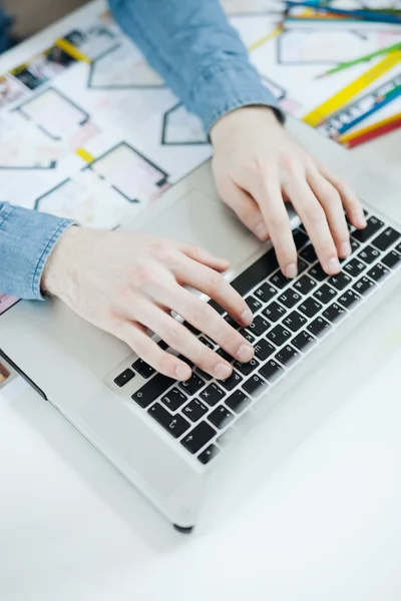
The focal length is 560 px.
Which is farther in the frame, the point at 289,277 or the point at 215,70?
the point at 215,70

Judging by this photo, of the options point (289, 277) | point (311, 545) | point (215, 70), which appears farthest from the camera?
point (215, 70)

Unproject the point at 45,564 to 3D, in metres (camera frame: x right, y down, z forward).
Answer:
(-0.14, 0.24, 0.51)

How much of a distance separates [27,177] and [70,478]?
0.40 metres

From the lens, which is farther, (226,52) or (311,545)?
(226,52)

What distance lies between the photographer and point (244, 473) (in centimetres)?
52

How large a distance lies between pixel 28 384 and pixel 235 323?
229mm

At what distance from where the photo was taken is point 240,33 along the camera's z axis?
2.92 ft

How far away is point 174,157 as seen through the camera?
0.76 metres

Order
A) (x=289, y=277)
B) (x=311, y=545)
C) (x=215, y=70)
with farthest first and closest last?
(x=215, y=70), (x=289, y=277), (x=311, y=545)

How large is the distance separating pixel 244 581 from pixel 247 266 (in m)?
0.32

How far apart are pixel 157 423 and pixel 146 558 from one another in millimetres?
120

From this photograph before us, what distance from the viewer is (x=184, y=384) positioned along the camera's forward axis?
552 millimetres

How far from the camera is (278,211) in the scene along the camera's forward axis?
25.2 inches

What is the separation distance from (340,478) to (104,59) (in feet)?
2.24

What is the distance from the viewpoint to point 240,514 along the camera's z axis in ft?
1.72

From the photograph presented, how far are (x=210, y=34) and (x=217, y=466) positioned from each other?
1.96 feet

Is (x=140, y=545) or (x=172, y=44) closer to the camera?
(x=140, y=545)

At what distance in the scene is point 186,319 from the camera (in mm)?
574

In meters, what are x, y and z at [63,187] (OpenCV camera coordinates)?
(-0.18, -0.15, 0.73)

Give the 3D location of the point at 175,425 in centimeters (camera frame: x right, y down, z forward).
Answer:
(-2, 12, 53)

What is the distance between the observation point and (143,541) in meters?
0.52

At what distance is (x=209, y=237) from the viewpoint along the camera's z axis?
0.66m
